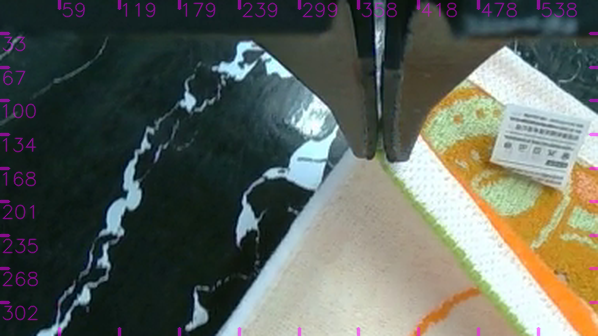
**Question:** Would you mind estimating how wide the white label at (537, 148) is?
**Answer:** 3 cm

